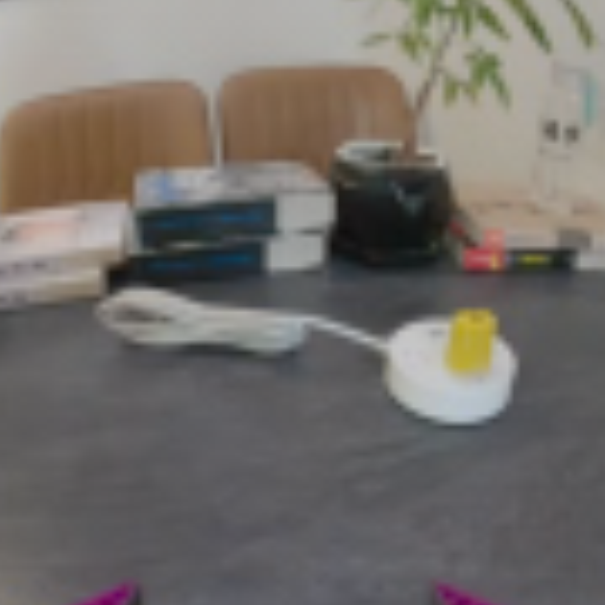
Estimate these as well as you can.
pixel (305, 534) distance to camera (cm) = 33.0
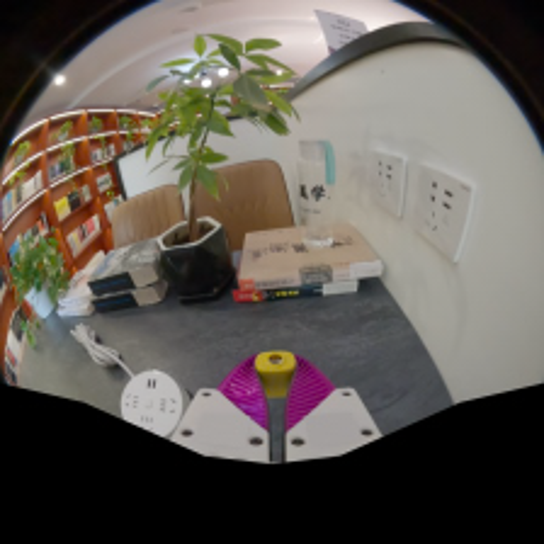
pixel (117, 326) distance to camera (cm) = 33.7
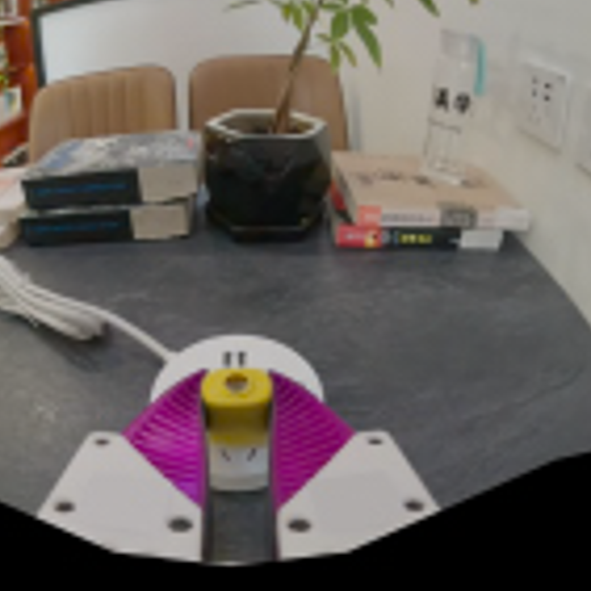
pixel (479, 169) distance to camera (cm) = 47.6
